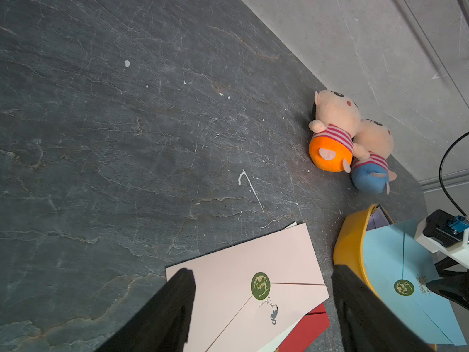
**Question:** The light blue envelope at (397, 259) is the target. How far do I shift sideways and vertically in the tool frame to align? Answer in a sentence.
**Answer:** The in-plane displacement from the gripper axis to the light blue envelope at (397, 259) amounts to 22.7 centimetres to the right and 18.9 centimetres down.

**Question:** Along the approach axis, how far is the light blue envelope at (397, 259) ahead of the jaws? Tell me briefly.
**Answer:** 16.8 centimetres along the approach axis.

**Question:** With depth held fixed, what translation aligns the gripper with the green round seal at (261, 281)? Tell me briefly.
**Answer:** Roughly 0.2 centimetres to the left and 16.0 centimetres down.

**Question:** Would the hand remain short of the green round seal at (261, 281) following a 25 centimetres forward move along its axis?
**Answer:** No

